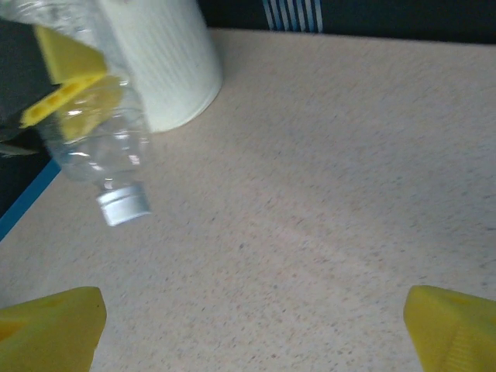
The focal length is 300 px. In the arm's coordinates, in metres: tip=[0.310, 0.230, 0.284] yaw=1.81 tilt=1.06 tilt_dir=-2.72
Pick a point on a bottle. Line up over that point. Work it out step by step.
Bottle: pixel (95, 136)
Going straight down, the gripper lands at: (334, 357)
Offset right in the picture: about -0.119 m
Offset up in the picture: about 0.122 m
Picture right, in the arm's axes = (cos(yaw), sin(yaw)) = (cos(1.81), sin(1.81)) = (-0.237, 0.972)
Picture up, in the arm's axes = (-sin(yaw), cos(yaw)) = (-0.972, -0.237)
Move = offset right * picture right + offset up * picture up = -0.119 * (-0.237, 0.972) + 0.122 * (-0.972, -0.237) = (-0.090, -0.145) m
New position = tip + move = (0.310, 0.230) + (-0.090, -0.145) = (0.220, 0.085) m
Distance to move = sqrt((-0.090)^2 + (-0.145)^2) = 0.171 m
Already lined up (within 0.02 m)? 0.171 >= 0.02, so no
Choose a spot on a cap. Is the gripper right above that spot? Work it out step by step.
Cap: pixel (125, 204)
Going straight down, the gripper lands at: (334, 357)
Offset right in the picture: about -0.109 m
Offset up in the picture: about 0.083 m
Picture right, in the arm's axes = (cos(yaw), sin(yaw)) = (cos(1.81), sin(1.81)) = (-0.237, 0.972)
Picture up, in the arm's axes = (-sin(yaw), cos(yaw)) = (-0.972, -0.237)
Move = offset right * picture right + offset up * picture up = -0.109 * (-0.237, 0.972) + 0.083 * (-0.972, -0.237) = (-0.055, -0.126) m
New position = tip + move = (0.310, 0.230) + (-0.055, -0.126) = (0.255, 0.104) m
Distance to move = sqrt((-0.055)^2 + (-0.126)^2) = 0.137 m
Lined up (within 0.02 m)? 0.137 >= 0.02, so no
